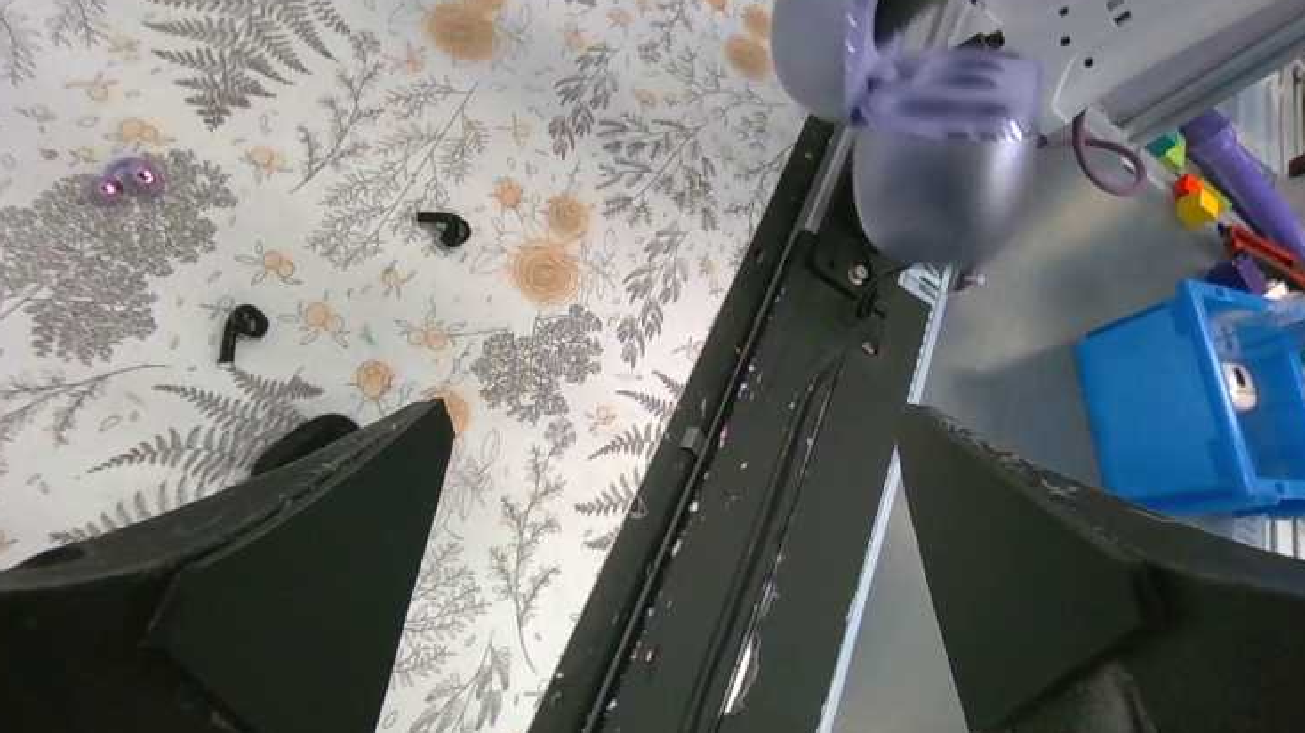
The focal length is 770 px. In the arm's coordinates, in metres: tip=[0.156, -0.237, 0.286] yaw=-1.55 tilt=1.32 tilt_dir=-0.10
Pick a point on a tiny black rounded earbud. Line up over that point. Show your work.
Tiny black rounded earbud: pixel (454, 235)
Going straight down, the gripper lands at: (444, 571)
Error right in the image: about -0.019 m
Error up in the image: about 0.180 m
Image right, in the arm's axes = (cos(yaw), sin(yaw)) = (cos(-1.55), sin(-1.55)) = (0.021, -1.000)
Image up, in the arm's axes = (-sin(yaw), cos(yaw)) = (1.000, 0.021)
Move = error right * image right + error up * image up = -0.019 * (0.021, -1.000) + 0.180 * (1.000, 0.021) = (0.180, 0.023) m
Target = tip + move = (0.156, -0.237) + (0.180, 0.023) = (0.336, -0.214) m
Length of the move = sqrt(0.180^2 + 0.023^2) = 0.181 m
Lined up already (within 0.02 m)? 0.181 >= 0.02, so no
